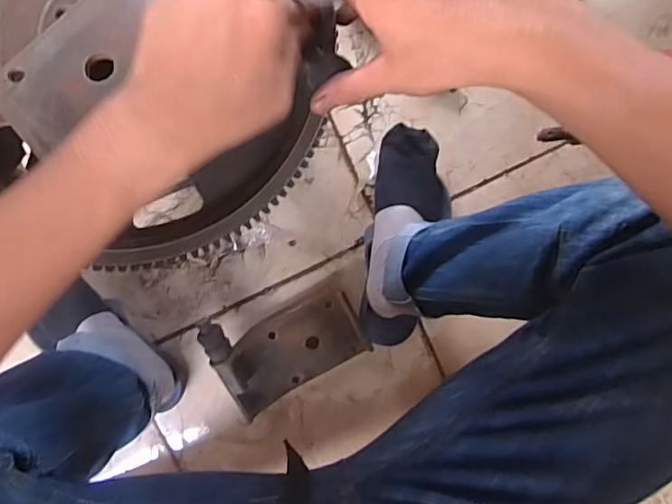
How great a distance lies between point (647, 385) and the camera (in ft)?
1.124

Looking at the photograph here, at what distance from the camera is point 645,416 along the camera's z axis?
34.7cm

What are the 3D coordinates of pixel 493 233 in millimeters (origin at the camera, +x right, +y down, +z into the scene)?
(148, -17, 510)

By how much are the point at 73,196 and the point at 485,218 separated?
396 mm

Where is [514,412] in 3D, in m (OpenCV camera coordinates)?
(0.131, 0.120, 0.401)

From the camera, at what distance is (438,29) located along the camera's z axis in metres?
0.279

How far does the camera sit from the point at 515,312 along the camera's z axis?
47.2 cm

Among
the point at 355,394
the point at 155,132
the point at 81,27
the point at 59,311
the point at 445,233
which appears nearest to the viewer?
the point at 155,132

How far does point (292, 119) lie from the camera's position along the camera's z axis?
372 millimetres

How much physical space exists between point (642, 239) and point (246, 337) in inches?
18.57

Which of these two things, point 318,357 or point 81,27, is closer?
point 81,27

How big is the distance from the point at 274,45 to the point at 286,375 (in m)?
0.527

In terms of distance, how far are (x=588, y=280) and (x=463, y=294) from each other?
6.30 inches

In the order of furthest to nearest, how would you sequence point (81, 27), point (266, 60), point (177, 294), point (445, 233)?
point (177, 294) → point (445, 233) → point (81, 27) → point (266, 60)

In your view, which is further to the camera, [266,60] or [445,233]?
[445,233]

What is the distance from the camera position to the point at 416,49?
0.954 feet

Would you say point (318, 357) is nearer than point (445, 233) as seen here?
No

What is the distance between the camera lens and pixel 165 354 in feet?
2.234

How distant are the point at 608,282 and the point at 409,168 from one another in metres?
0.368

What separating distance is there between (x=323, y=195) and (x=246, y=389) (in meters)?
0.286

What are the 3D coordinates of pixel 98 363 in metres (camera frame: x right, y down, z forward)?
(-0.240, 0.112, 0.491)

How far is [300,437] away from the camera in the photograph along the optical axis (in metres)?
0.737

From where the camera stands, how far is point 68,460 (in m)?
0.369
